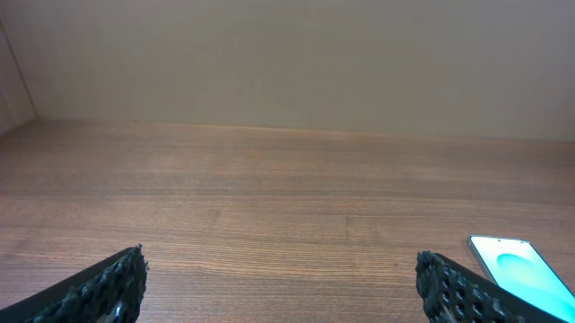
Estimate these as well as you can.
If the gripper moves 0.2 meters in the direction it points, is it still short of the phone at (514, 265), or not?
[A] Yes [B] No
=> B
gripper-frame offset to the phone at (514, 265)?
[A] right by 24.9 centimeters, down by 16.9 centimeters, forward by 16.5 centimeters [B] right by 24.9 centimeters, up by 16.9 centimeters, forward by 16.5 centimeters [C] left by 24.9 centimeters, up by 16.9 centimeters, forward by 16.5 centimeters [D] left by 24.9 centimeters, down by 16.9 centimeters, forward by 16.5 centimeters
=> A
